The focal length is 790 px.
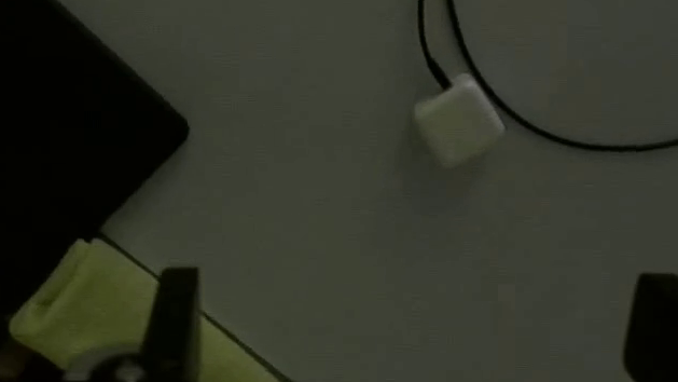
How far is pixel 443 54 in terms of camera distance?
515mm

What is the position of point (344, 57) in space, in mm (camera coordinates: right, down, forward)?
(3, -86, 518)

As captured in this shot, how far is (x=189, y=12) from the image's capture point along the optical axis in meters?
0.510

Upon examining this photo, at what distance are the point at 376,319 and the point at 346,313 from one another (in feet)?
0.076

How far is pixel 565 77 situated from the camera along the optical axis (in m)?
0.518

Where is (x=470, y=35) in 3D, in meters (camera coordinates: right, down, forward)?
(0.082, -0.098, 0.510)

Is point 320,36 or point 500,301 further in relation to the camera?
point 500,301

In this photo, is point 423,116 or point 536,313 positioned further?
point 536,313

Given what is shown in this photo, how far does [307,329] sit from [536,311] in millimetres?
169

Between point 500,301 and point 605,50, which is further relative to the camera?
point 500,301

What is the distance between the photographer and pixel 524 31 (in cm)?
50.8

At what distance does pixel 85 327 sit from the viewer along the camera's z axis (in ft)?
1.752

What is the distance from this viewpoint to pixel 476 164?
0.544m

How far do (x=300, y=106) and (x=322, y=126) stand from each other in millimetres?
21

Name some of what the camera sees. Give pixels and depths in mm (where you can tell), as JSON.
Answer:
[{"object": "cable", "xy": [618, 148]}, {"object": "white plug", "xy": [458, 122], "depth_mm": 498}]

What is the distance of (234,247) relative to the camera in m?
0.576

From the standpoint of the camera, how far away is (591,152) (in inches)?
21.20

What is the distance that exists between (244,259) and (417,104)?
0.171 metres
